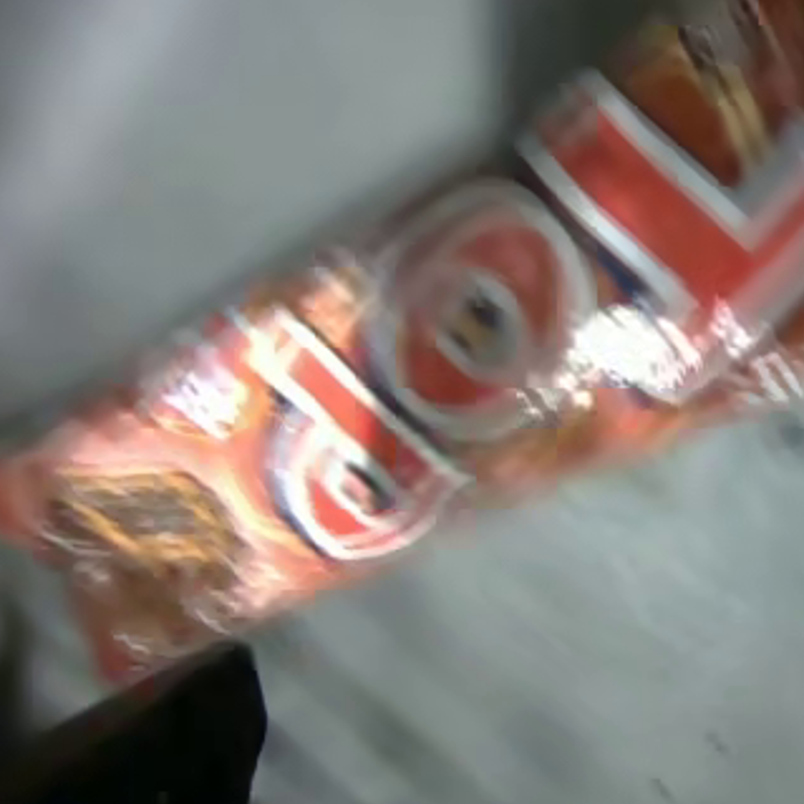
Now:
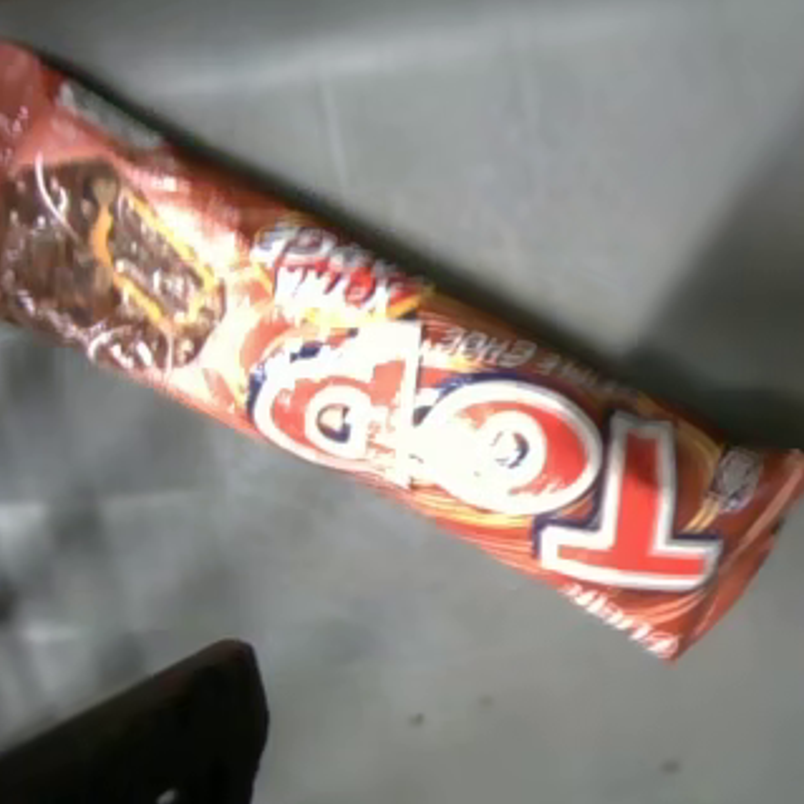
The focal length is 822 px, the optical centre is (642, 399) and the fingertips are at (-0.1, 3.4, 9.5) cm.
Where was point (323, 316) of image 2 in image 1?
[245, 399]
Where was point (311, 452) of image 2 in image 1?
[394, 539]
